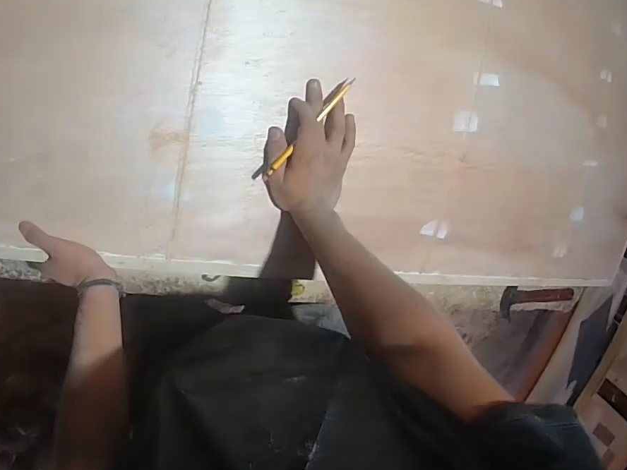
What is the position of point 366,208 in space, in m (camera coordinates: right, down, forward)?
(0.079, -0.038, 0.640)

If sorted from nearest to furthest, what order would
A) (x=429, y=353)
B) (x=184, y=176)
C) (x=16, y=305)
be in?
(x=429, y=353) → (x=184, y=176) → (x=16, y=305)

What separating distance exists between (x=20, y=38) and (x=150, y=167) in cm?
23.0

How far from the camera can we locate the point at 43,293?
1327 mm

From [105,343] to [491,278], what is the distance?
0.73 metres

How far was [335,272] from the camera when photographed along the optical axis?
0.48 metres

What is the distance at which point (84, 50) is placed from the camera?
0.41 meters

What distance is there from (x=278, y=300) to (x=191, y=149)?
302mm

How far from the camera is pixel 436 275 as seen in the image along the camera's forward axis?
0.75 metres

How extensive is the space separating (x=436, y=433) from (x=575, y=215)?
0.81 meters

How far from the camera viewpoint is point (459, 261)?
2.569 feet

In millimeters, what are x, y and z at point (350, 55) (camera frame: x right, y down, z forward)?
(56, -228, 526)

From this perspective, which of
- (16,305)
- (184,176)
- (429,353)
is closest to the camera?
(429,353)

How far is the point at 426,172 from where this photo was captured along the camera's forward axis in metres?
0.65

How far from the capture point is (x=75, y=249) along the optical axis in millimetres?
477

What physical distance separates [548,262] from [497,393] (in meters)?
0.74

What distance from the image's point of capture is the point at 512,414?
0.897 feet

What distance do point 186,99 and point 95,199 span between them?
0.544 ft

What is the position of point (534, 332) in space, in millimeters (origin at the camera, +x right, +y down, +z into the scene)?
(1284, 528, 2189)

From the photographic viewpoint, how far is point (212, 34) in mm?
452

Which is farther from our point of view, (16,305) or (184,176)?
(16,305)
